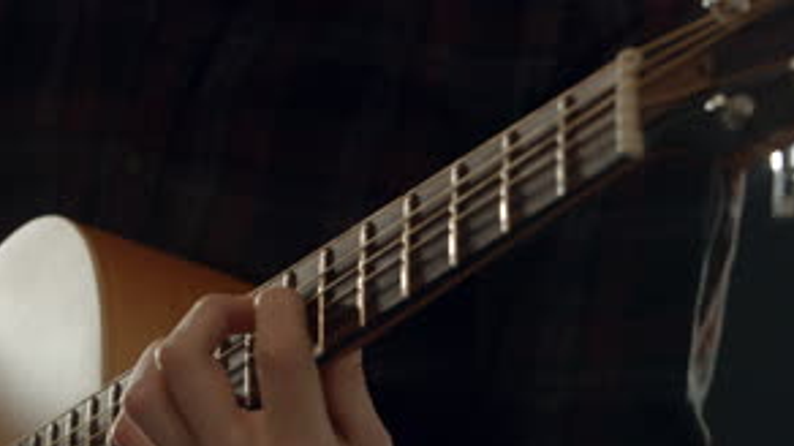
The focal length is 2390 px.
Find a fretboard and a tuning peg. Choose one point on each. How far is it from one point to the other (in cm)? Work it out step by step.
Fretboard: at (335, 303), depth ≈ 96.1 cm
Tuning peg: at (787, 180), depth ≈ 87.5 cm
Offset in the image plane ≈ 17.4 cm
Depth offset = 96.1 − 87.5 = 8.6 cm
Straight-line distance = √(offset in the image plane² + depth offset²) = √(17.4² + 8.6²) = 19.4 cm
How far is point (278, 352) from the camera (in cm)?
94.0
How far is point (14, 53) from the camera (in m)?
1.346
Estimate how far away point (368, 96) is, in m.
1.224
